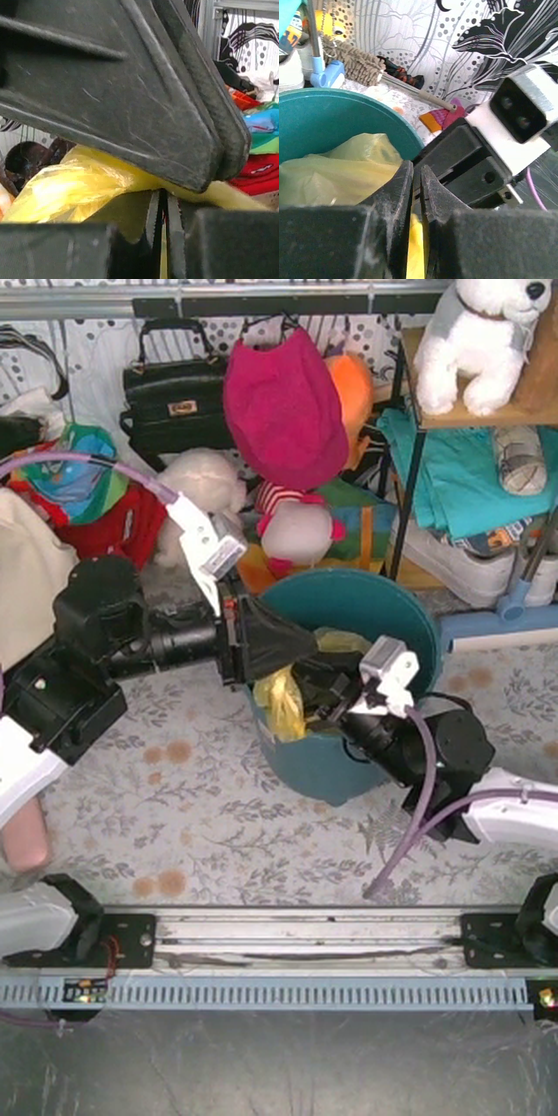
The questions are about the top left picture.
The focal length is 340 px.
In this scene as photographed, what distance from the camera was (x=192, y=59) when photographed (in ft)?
0.29

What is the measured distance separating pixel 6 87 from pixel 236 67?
0.80 meters

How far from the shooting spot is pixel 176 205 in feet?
0.29

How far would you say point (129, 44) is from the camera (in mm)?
83

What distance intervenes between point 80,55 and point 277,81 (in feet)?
2.41

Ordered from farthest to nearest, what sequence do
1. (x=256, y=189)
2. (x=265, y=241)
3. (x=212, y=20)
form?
(x=212, y=20)
(x=256, y=189)
(x=265, y=241)

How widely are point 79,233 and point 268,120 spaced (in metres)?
0.71

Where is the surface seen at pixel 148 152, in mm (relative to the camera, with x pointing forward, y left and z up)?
(91, -3, -3)

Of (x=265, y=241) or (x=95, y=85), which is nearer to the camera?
(x=265, y=241)

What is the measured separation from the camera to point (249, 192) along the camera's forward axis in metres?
0.57

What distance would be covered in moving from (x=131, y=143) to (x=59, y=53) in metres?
0.03

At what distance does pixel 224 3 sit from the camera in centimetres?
79.6

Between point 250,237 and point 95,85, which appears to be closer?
point 250,237

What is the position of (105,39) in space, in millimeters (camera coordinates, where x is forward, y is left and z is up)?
(84, 8, 25)

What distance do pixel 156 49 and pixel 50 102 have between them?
3.4 centimetres

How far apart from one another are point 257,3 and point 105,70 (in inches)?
29.28

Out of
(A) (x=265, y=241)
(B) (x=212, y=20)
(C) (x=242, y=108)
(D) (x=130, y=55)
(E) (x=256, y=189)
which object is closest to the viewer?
(A) (x=265, y=241)

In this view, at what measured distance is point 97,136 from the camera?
0.307 feet

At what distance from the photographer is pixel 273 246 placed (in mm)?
33

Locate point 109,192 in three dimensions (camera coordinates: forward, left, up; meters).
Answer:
(0.110, 0.009, -0.016)

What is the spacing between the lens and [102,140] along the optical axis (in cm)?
9.4

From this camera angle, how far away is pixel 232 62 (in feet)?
2.75
